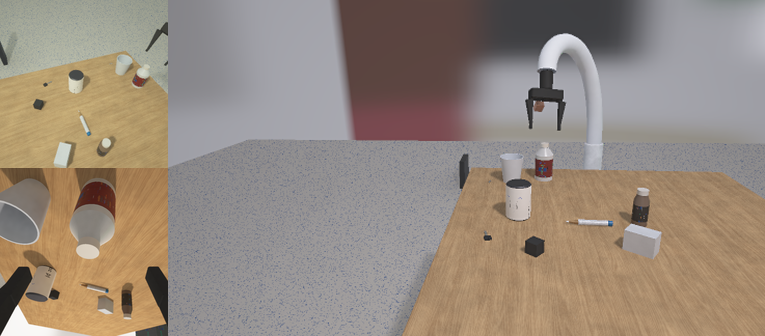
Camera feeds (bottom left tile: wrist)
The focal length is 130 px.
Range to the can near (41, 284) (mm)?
453 millimeters

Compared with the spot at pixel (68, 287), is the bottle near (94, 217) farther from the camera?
No

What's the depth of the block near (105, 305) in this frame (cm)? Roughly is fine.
63 centimeters

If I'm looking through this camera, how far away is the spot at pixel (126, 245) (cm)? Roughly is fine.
35 centimeters

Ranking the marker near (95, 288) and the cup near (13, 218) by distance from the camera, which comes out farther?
The marker

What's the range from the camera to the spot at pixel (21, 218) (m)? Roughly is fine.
0.28 meters

